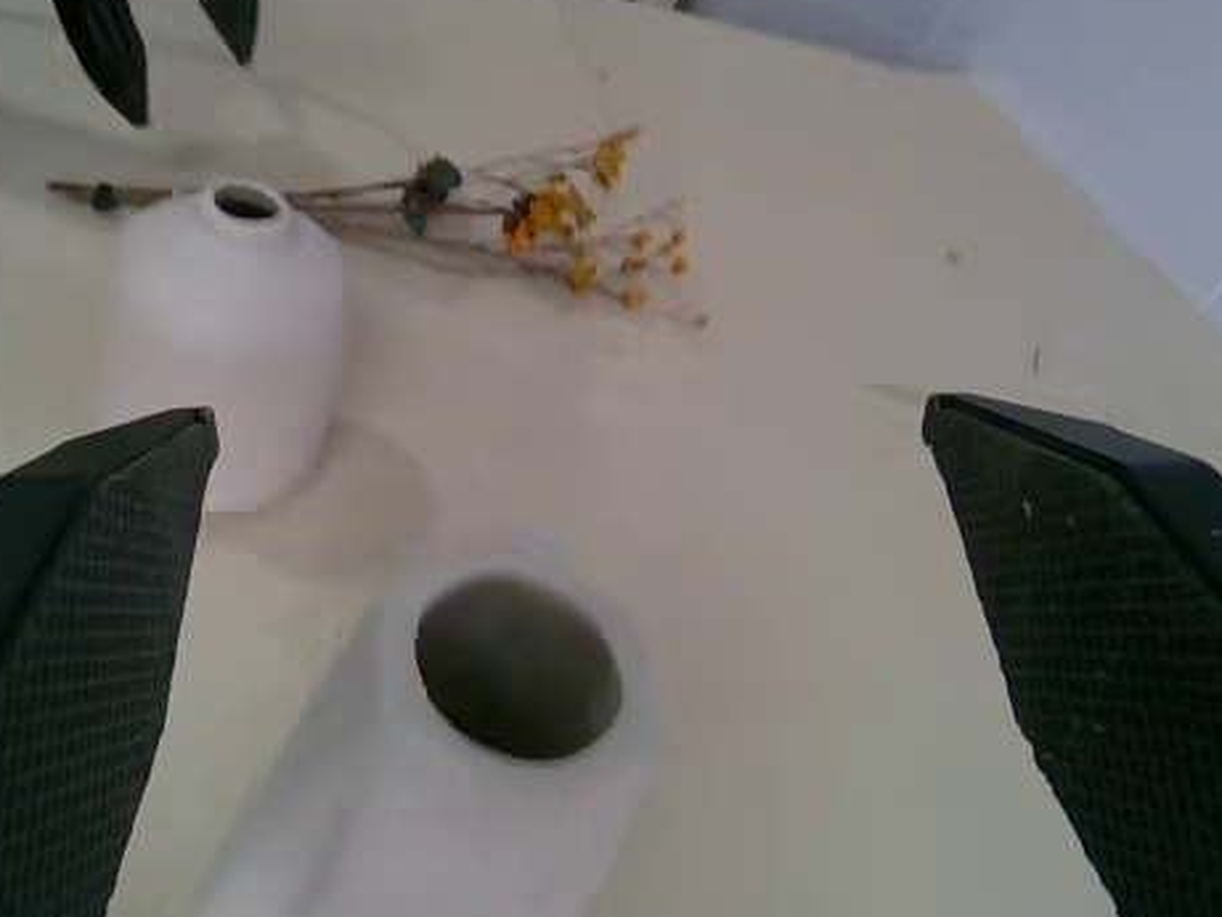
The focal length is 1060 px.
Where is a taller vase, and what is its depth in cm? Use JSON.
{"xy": [462, 769], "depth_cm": 13.3}
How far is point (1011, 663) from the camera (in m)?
0.091
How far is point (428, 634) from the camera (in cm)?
15.1
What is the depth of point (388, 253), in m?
0.453
